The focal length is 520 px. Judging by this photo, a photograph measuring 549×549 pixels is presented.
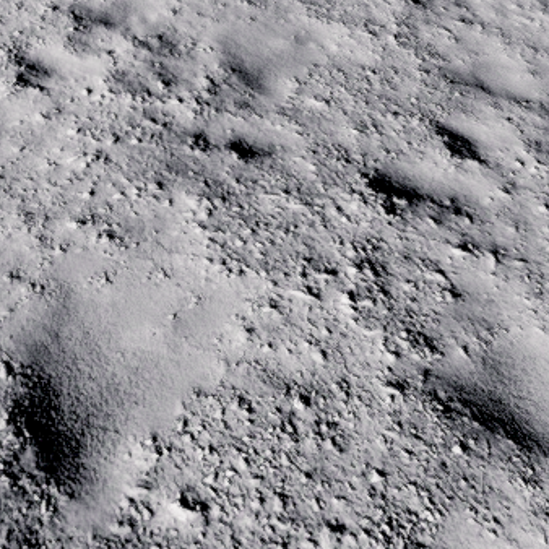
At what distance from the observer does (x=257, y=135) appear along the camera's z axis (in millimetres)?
5052

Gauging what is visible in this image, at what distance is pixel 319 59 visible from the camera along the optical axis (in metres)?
6.02

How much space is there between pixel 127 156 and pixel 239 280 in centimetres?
173

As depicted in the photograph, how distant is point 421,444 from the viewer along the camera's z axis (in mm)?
2794

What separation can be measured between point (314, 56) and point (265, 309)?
3.65 m

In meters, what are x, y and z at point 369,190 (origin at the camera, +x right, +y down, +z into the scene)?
(0.83, -0.68, 4.48)

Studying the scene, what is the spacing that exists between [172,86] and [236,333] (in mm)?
3148

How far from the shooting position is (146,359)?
3.29 meters

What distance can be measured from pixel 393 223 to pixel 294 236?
814 mm

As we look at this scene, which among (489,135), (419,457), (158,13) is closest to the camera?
(419,457)

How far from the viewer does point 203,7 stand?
22.1 feet

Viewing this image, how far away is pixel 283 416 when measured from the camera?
2.97m

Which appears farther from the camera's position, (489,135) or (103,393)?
(489,135)

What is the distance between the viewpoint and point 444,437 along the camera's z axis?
2.82m

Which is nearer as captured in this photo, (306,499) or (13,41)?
(306,499)

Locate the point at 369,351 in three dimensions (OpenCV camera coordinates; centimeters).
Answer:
(62, 51, 328)

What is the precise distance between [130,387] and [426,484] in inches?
70.5

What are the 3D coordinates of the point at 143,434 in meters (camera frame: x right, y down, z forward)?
(-0.71, 0.90, 2.93)

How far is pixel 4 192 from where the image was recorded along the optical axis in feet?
14.6

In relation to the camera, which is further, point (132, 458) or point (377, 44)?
point (377, 44)

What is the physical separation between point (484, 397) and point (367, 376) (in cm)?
74

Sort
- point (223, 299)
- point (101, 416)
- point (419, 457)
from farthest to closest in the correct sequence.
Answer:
1. point (223, 299)
2. point (101, 416)
3. point (419, 457)

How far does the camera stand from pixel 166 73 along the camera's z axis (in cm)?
575
